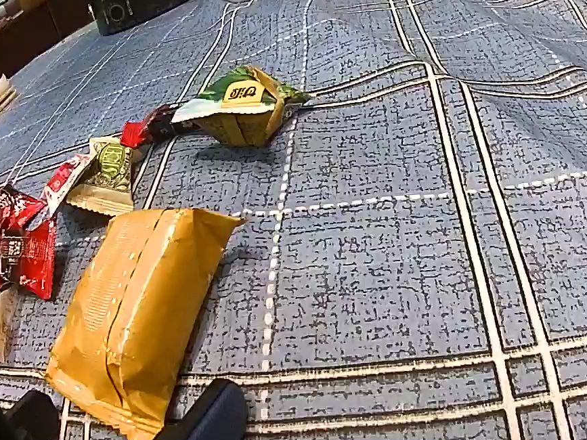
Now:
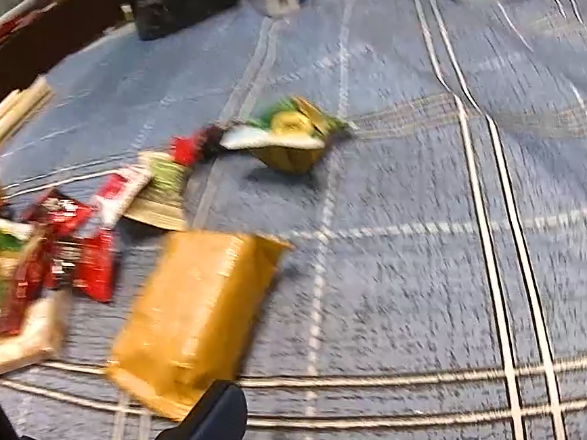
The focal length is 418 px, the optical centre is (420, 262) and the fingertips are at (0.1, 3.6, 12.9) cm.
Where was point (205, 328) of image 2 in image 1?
[138, 318]
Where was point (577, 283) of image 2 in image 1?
[570, 252]
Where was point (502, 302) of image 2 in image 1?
[484, 275]
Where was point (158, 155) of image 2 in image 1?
[107, 139]
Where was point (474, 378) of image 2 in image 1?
[457, 365]
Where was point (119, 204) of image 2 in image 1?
[64, 191]
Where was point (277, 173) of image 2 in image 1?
[230, 149]
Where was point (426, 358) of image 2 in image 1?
[397, 344]
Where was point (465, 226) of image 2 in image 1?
[438, 194]
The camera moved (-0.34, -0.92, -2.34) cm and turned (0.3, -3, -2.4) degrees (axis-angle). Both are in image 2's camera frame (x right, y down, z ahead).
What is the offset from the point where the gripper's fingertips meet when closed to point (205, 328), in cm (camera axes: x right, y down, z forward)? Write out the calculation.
Match in image 1: (138, 318)
Lens distortion: too large to triangulate
Depth ≈ 12.8 cm
Right of the camera ≈ -7.4 cm
Down from the camera ≈ 2.2 cm
From the fingertips = (right, down, depth) − fingertips = (-7.4, 2.2, 12.8) − (0.1, 3.6, 12.9) = (-7.5, -1.4, -0.1) cm
Is that point where the fingertips would close? no
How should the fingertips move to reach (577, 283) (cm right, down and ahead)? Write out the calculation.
Match in image 1: (570, 252)
Lens distortion: small
Without the rotation = (570, 252) rotated by (-0.3, 3, 2.4) degrees = (595, 261)
Parallax in y = 261 − 283 = -22 px
Pixels from centre = 261 − 262 = -1 px
Depth = (focal length × move down − pixels from centre × move ahead) / parallax = (418 × (-0.92) − (-1) × (-2.34)) / (-22) = (-384.56 − 2.34) / (-22) = -386.9 / (-22) = 17.6 cm
Right of the camera ≈ 7.0 cm
Down from the camera ≈ 1.0 cm
From the fingertips = (right, down, depth) − fingertips = (7.0, 1.0, 17.6) − (0.1, 3.6, 12.9) = (6.9, -2.6, 4.7) cm
Is that point where the fingertips would close? no
